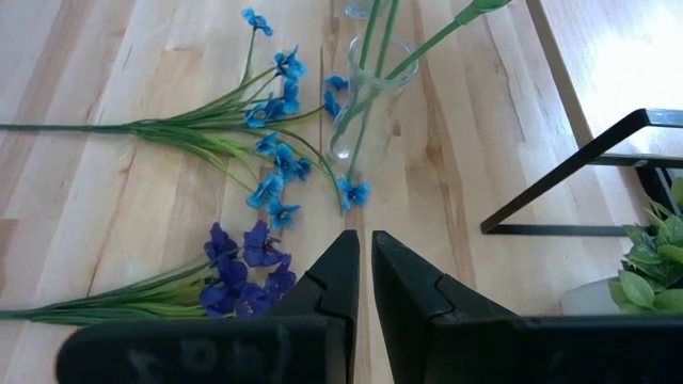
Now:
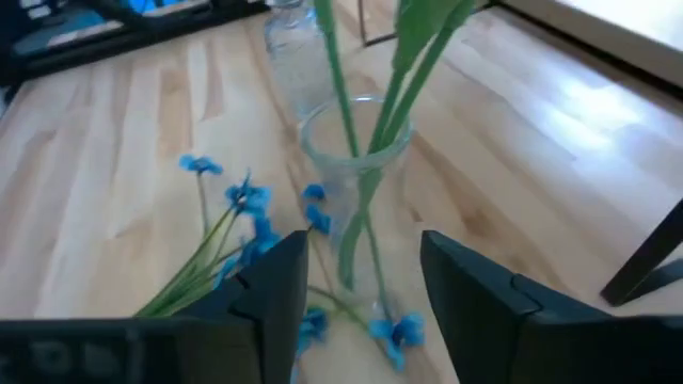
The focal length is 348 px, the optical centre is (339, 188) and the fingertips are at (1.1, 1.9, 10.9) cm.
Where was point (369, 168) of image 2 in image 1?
[380, 86]
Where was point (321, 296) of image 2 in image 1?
[312, 151]
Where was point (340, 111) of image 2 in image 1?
[381, 43]
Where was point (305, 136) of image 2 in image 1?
[353, 48]
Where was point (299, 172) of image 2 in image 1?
[329, 60]
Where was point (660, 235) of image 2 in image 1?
[529, 191]
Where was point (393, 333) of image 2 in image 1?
[350, 191]
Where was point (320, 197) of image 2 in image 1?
[338, 88]
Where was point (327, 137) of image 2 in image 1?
[366, 56]
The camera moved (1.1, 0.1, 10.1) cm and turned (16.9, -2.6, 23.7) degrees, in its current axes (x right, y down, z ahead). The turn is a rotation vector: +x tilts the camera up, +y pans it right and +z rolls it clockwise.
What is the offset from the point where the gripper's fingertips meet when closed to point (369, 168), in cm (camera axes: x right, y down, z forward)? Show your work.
Match in image 1: (380, 86)
Lens distortion: small
With the camera's turn undone = (380, 86) rotated by (-16.9, 2.6, -23.7) degrees = (371, 178)
Parallax in y = 178 − 168 = 10 px
Pixels from centre = 178 − 188 = -10 px
Depth = (focal length × move down − pixels from centre × move ahead) / parallax = (348 × 0.1 − (-10) × 10.1) / 10 = (34.8 − (-101)) / 10 = 135.8 / 10 = 13.6 cm
Right of the camera = (x − centre x) × depth / focal length = (369 − 339) × 13.6 / 348 = 1.2 cm
Down from the camera = (y − centre y) × depth / focal length = (168 − 188) × 13.6 / 348 = -0.8 cm
From the fingertips = (right, down, depth) − fingertips = (1.2, -0.8, 13.6) − (1.1, 1.9, 10.9) = (0.1, -2.7, 2.7) cm
Between the fingers? no
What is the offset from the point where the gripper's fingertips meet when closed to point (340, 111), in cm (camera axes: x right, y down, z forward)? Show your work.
Match in image 1: (381, 43)
Lens distortion: small
With the camera's turn undone = (381, 43) rotated by (-16.9, 2.6, -23.7) degrees = (356, 143)
Parallax in y = 143 − 111 = 32 px
Pixels from centre = 143 − 188 = -45 px
Depth = (focal length × move down − pixels from centre × move ahead) / parallax = (348 × 0.1 − (-45) × 10.1) / 32 = (34.8 − (-454.5)) / 32 = 489.3 / 32 = 15.3 cm
Right of the camera = (x − centre x) × depth / focal length = (340 − 339) × 15.3 / 348 = 0.0 cm
Down from the camera = (y − centre y) × depth / focal length = (111 − 188) × 15.3 / 348 = -3.4 cm
From the fingertips = (right, down, depth) − fingertips = (0.0, -3.4, 15.3) − (1.1, 1.9, 10.9) = (-1.1, -5.3, 4.4) cm
Between the fingers? no
